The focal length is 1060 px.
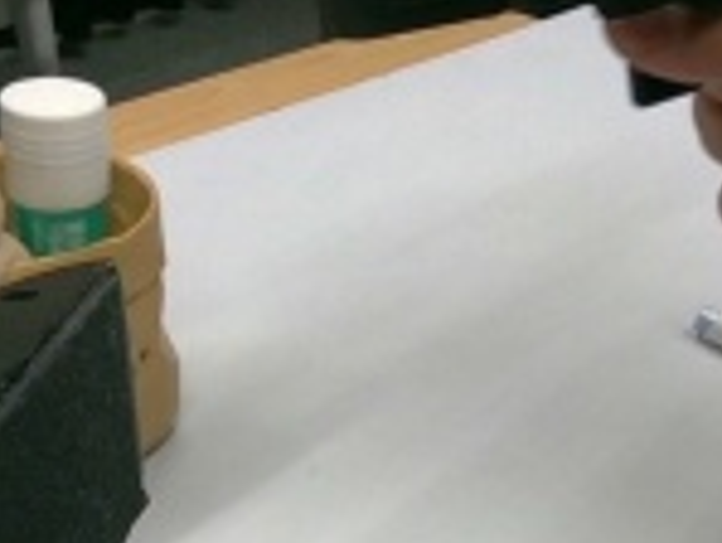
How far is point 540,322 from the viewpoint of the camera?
38.2cm

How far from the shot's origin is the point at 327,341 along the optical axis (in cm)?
37.0

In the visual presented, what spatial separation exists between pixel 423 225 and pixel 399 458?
151mm

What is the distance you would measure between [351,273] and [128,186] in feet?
0.413

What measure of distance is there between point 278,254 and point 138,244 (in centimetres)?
14.7

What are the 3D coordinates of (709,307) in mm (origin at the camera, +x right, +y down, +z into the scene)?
(126, 13, 373)

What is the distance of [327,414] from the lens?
0.336m

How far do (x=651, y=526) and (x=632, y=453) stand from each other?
33mm

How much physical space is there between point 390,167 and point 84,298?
0.397m

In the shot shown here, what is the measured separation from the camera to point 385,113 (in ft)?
1.796

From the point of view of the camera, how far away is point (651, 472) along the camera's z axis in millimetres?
311

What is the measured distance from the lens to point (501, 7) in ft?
0.739

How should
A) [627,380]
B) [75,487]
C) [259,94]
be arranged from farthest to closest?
[259,94]
[627,380]
[75,487]

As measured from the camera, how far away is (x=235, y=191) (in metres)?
0.469

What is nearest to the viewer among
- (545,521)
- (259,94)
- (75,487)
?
(75,487)

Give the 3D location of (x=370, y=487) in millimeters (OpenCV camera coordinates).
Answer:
(3, 63, 305)

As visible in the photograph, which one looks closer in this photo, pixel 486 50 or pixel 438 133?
pixel 438 133

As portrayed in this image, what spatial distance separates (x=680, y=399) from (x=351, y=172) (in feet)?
0.664

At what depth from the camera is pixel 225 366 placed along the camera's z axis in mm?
358

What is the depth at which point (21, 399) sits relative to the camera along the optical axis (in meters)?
0.085

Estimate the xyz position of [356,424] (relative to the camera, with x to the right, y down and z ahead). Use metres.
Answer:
(-0.001, 0.049, 0.331)

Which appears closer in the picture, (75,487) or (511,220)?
(75,487)

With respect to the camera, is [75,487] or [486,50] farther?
[486,50]
